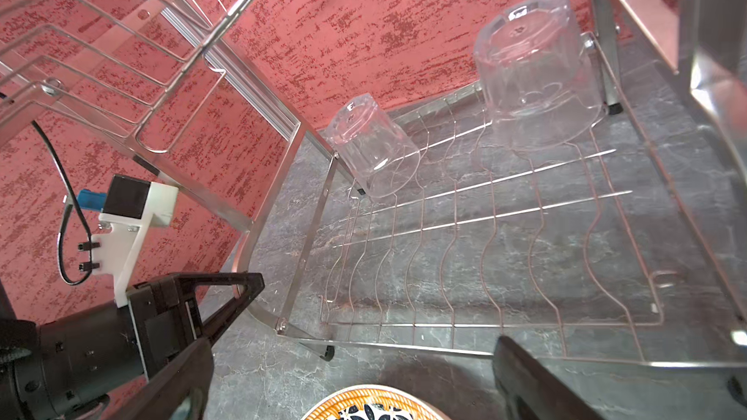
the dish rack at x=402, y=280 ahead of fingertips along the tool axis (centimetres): 19
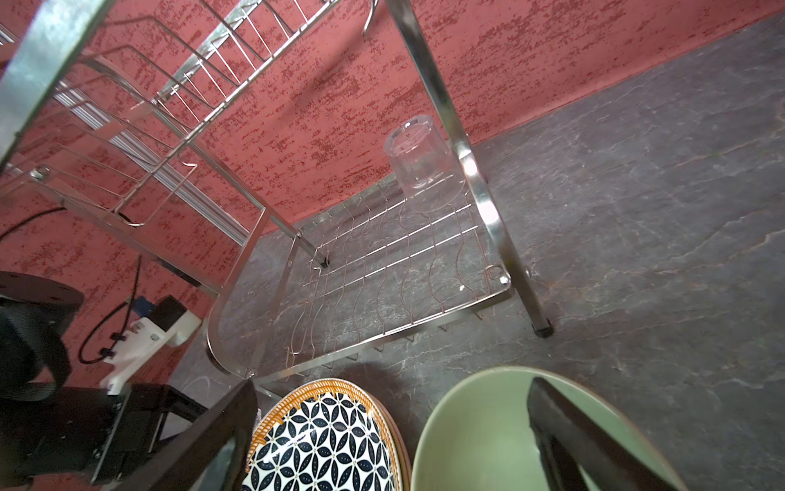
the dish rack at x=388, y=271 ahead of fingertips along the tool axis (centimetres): 29
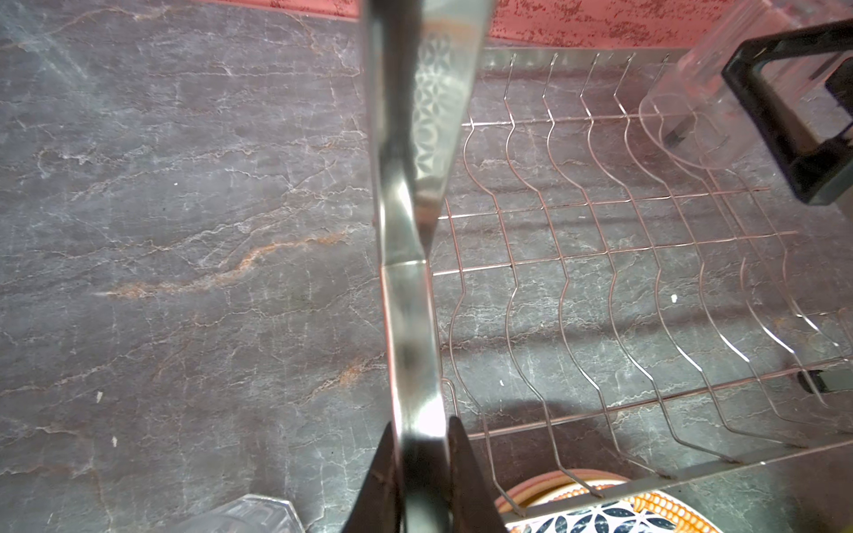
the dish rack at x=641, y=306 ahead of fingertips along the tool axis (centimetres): 15
